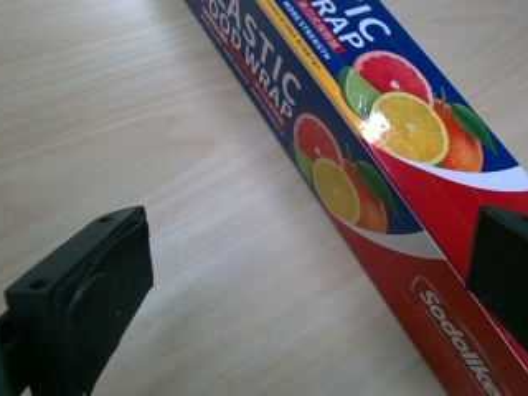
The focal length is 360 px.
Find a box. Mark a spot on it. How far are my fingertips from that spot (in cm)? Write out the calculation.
Where the fingertips would meet: at (304, 222), depth ≈ 11.4 cm
Box: at (401, 159), depth ≈ 12.5 cm
Forward = object depth − fingertip depth = 12.5 − 11.4 = 1.1 cm
Right of the fingertips ≈ 3.5 cm
Down from the fingertips ≈ -2.1 cm
Total distance = √(forward² + right² + down²) = √(1.1² + 3.5² + (-2.1)²) = 4.2 cm
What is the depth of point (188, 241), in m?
0.153
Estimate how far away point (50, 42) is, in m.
0.178
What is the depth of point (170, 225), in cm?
15.4
